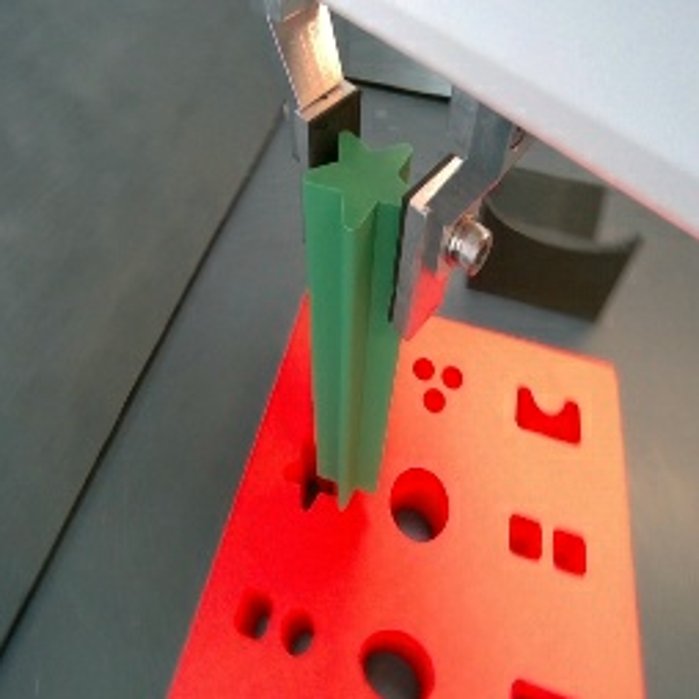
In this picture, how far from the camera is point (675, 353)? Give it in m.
0.374 meters

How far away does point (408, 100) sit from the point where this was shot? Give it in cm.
55.2 centimeters

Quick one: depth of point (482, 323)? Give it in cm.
38.5 centimeters

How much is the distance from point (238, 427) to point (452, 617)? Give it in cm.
18.9 centimeters

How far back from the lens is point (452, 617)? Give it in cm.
23.1 centimeters

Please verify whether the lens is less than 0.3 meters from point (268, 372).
no

